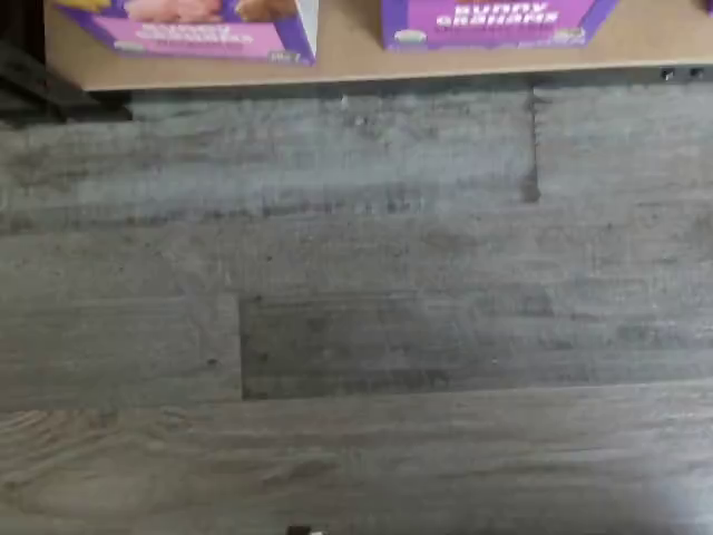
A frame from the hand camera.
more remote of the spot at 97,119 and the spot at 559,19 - The spot at 97,119
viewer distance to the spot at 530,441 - 521 mm
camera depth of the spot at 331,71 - 469 mm
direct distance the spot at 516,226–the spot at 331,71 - 185 mm
